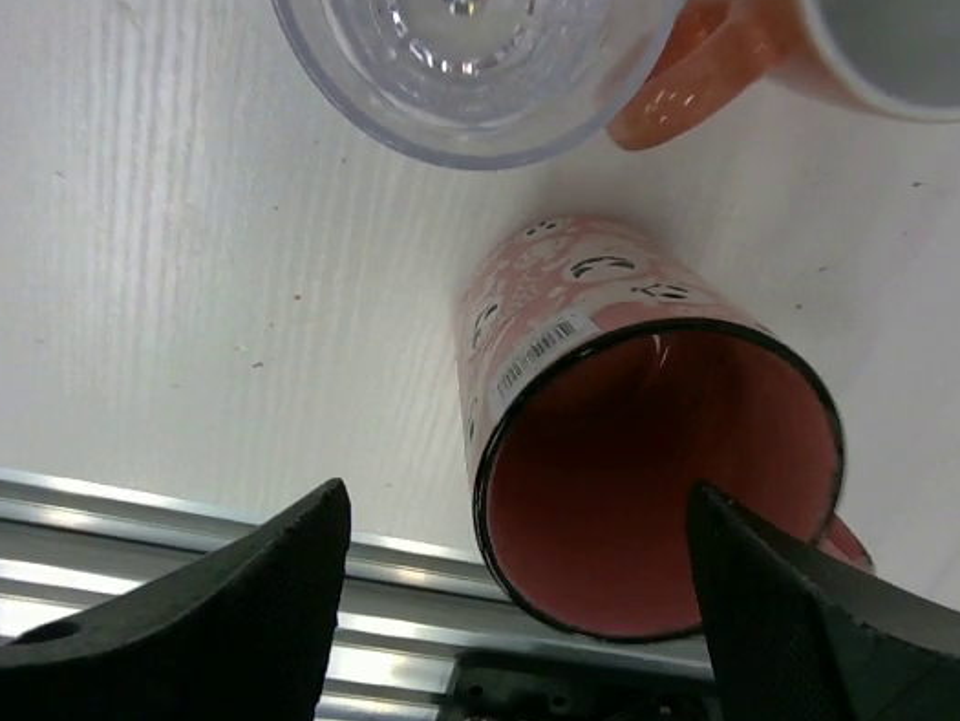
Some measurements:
The pink-red patterned cup located at (618,385) on the left side of the tool? True or false?
False

If we only count the gripper's forward direction, how far is the salmon-pink handled mug located at (838,46) from the fingertips in cm?
6.1

The salmon-pink handled mug located at (838,46) is on the left or the right of the end effector?
right

